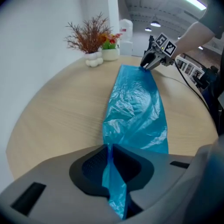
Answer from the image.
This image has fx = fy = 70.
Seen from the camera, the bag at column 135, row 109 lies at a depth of 0.169 metres.
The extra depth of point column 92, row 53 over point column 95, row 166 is 0.208 metres.
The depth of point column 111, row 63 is 0.365 metres.
